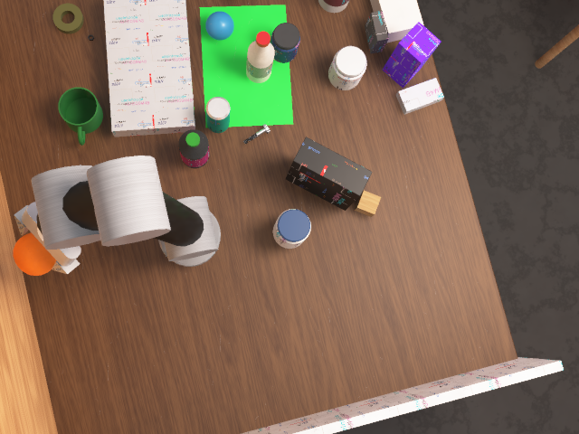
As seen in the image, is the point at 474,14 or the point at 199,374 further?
the point at 474,14

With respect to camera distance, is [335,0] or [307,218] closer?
[307,218]

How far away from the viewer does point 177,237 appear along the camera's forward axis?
63.17 inches

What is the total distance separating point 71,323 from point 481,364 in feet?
3.10

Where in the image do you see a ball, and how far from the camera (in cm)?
(220,25), 197.2 cm

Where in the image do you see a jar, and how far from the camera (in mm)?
(285, 42), 1936 mm

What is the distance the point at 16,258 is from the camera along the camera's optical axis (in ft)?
5.25

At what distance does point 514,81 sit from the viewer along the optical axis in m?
2.73

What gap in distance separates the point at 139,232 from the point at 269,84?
2.765ft

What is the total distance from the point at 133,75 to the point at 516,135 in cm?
131.9

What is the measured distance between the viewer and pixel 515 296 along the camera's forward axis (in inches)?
103.88

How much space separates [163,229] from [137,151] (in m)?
0.72

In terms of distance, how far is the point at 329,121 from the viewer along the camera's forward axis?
2.03 m

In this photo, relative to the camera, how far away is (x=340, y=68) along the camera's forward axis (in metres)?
1.93

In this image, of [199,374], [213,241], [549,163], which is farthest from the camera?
[549,163]

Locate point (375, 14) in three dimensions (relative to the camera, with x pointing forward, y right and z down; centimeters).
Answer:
(197.7, 20.0, -46.9)

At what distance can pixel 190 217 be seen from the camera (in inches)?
64.56

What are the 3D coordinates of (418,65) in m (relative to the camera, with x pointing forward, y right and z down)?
(1.885, 0.285, -0.335)

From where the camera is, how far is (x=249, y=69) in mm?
1959
